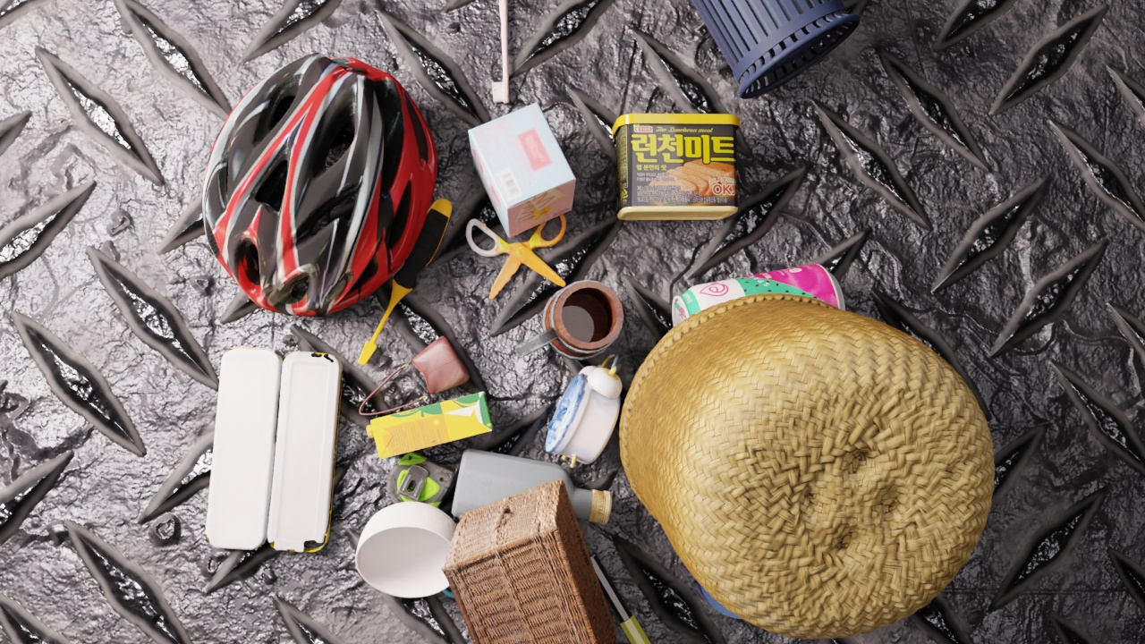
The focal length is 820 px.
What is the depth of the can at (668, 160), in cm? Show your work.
Edges: (616, 166), (736, 166)
True size ≈ 12.9 cm
Size in pixels = 736 - 616 = 120 px
Distance = focal length × true size / size in pixels = 820 × 12.9 / 120 = 88.2 cm
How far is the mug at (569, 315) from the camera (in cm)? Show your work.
Edges: (516, 352), (618, 298)
True size ≈ 11.8 cm
Size in pixels = √((618 - 516)² + (352 - 298)²) = 115 px
Distance = focal length × true size / size in pixels = 820 × 11.8 / 115 = 84.1 cm
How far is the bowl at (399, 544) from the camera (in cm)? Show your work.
Edges: (356, 547), (449, 547)
True size ≈ 9.5 cm
Size in pixels = 449 - 356 = 93 px
Distance = focal length × true size / size in pixels = 820 × 9.5 / 93 = 83.8 cm
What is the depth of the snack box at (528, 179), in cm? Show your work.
Edges: (499, 116), (546, 221)
True size ≈ 11.9 cm
Size in pixels = √((546 - 499)² + (221 - 116)²) = 115 px
Distance = focal length × true size / size in pixels = 820 × 11.9 / 115 = 84.9 cm
